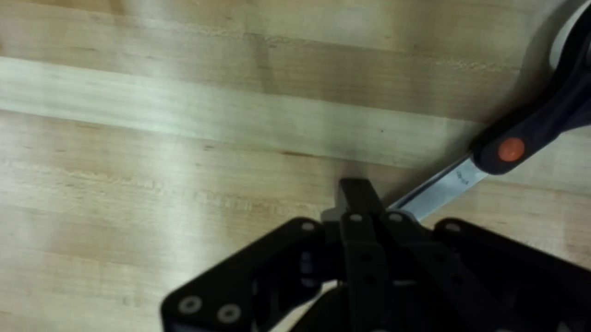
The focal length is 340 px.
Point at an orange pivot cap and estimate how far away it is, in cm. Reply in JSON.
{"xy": [511, 148], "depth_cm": 14.7}
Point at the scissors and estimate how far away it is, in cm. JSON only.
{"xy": [557, 113], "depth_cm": 13.7}
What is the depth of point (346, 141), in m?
0.165
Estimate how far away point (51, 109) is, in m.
0.172
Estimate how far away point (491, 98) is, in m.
0.156
